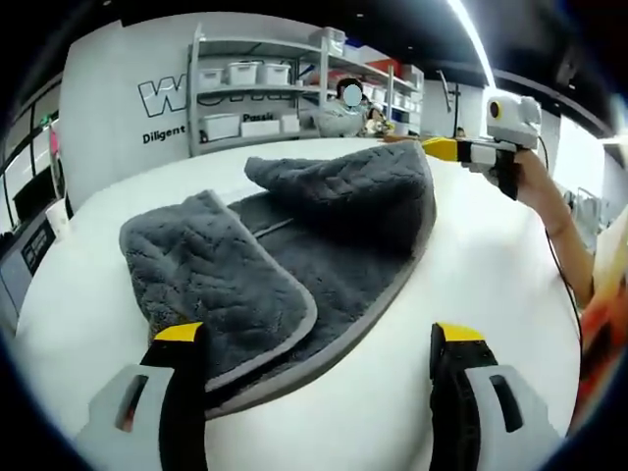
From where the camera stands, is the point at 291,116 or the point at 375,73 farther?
the point at 375,73

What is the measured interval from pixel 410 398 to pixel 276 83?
243.3 centimetres

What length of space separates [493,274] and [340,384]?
20.3cm

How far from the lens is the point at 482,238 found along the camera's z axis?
234 mm

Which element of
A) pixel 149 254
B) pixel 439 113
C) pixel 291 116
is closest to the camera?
pixel 149 254

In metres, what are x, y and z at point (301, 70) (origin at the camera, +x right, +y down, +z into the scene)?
(-0.241, -2.422, 2.353)

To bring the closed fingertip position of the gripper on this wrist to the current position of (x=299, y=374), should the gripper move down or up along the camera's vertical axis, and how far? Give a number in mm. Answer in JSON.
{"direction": "down", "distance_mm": 28}

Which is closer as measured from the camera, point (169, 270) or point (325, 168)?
point (169, 270)

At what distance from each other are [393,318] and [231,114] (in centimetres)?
238.9

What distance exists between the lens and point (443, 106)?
4.005m

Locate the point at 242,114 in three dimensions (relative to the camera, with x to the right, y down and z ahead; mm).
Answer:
(-962, -1543, 2221)

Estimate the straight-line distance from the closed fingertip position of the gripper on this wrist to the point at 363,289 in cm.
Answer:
5.3

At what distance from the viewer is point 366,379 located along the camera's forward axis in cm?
10.0

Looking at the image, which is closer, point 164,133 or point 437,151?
point 437,151

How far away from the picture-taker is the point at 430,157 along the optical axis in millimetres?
853

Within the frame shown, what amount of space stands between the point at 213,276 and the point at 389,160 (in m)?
0.188

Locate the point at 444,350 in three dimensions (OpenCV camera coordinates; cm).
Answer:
(5.5, 5.0, 6.7)

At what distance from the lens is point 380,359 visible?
4.36 inches

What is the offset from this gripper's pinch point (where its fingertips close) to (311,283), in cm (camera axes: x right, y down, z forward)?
(-0.3, -1.2, 4.0)

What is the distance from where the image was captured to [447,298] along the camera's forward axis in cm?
15.0

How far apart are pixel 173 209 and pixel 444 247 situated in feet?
0.994

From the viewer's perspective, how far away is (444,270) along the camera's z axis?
0.182 metres

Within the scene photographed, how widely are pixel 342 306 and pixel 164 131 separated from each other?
8.682 feet

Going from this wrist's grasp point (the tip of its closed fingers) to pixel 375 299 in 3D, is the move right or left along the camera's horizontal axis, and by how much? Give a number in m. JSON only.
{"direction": "right", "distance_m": 0.046}

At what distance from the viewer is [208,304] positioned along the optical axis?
4.70 inches

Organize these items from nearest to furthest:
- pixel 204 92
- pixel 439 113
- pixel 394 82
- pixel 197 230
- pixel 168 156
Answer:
pixel 197 230
pixel 204 92
pixel 168 156
pixel 394 82
pixel 439 113

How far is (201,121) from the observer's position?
1.730 m
